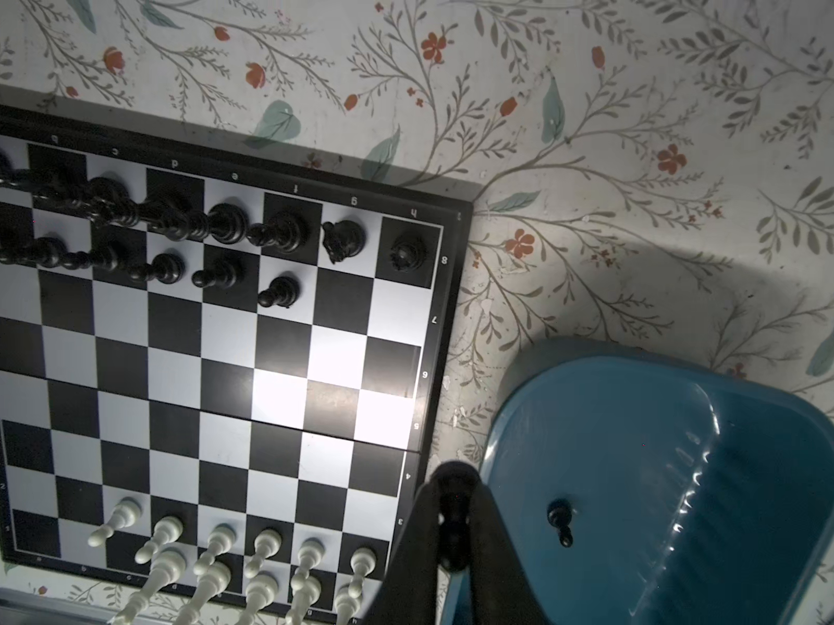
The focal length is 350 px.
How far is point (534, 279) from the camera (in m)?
0.206
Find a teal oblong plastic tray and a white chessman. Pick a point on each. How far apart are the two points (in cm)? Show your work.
Teal oblong plastic tray: at (698, 467), depth ≈ 22.3 cm
White chessman: at (125, 515), depth ≈ 22.3 cm
Difference in the image plane ≈ 36.6 cm
Depth difference = 22.3 − 22.3 = 0.0 cm
Distance = √(difference in the image plane² + depth difference²) = √(36.6² + 0.0²) = 36.6 cm
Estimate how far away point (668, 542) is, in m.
0.235
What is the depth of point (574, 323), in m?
0.211
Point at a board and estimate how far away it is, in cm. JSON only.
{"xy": [180, 398], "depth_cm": 21.2}
